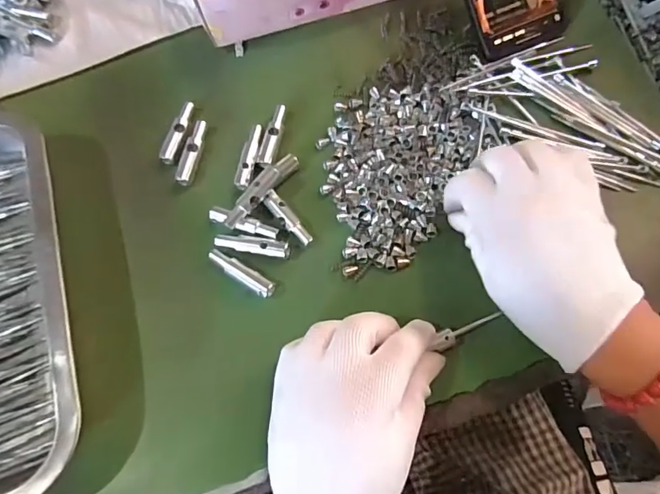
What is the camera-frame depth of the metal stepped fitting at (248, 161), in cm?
35.0
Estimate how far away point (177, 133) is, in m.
0.350
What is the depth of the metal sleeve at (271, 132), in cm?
35.3
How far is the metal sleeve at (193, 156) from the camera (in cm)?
35.2
